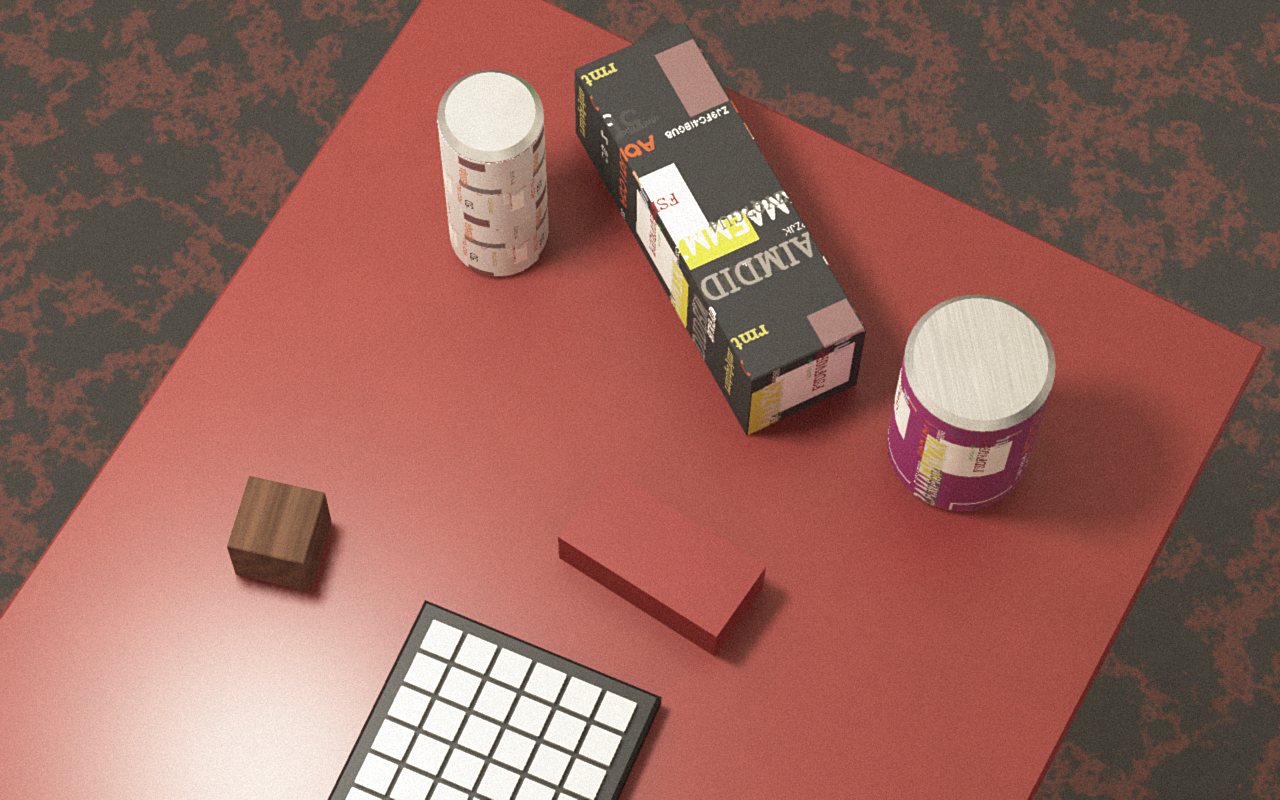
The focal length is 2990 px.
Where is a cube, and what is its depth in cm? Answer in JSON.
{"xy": [279, 533], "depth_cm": 149.6}
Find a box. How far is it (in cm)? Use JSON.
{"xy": [717, 228], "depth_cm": 153.5}
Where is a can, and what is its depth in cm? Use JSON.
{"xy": [969, 401], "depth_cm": 145.2}
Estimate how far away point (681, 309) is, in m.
1.579
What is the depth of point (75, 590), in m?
1.525
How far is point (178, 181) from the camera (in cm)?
252.8
